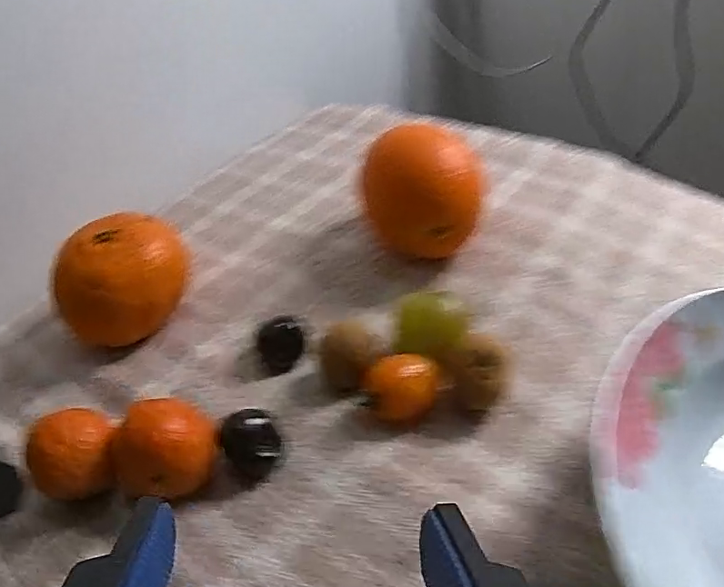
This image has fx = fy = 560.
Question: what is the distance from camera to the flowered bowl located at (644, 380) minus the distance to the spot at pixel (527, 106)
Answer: approx. -0.460m

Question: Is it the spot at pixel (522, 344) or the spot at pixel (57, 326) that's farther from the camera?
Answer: the spot at pixel (57, 326)

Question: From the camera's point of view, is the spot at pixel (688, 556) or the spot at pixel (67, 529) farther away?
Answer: the spot at pixel (67, 529)

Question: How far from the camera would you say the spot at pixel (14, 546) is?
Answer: approx. 0.170m

